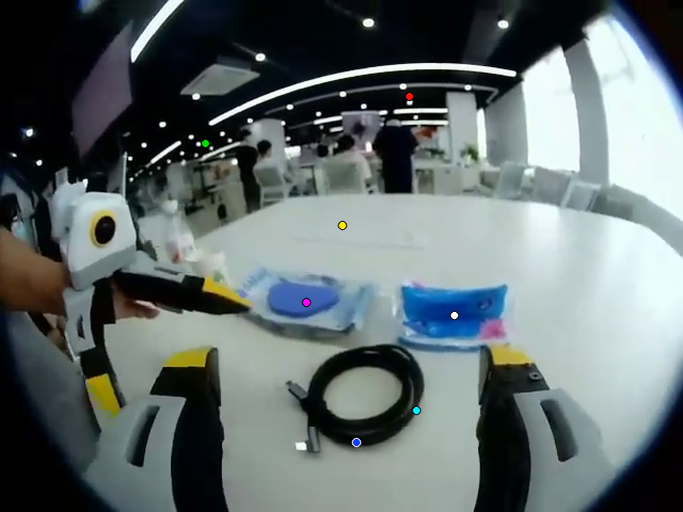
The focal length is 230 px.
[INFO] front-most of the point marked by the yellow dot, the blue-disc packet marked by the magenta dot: the blue-disc packet marked by the magenta dot
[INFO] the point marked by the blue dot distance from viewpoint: 0.126m
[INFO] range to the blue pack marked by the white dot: 0.234m
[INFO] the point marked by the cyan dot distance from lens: 0.149m
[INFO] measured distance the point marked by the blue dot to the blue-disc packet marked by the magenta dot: 0.196m
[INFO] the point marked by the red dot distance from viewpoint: 4.615m
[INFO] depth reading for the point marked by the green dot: 4.148m
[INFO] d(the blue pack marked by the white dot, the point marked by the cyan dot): 0.123m
